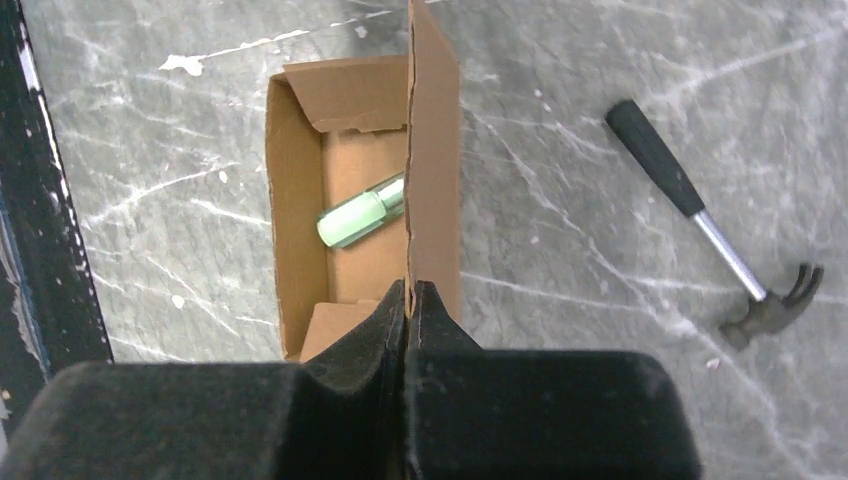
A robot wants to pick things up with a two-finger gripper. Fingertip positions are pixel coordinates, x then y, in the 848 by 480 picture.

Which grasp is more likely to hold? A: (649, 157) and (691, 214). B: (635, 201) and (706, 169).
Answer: B

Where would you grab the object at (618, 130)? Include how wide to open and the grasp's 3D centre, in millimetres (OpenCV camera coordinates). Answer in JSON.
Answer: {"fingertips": [[666, 231], [723, 202]], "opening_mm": 37, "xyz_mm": [162, -13, 266]}

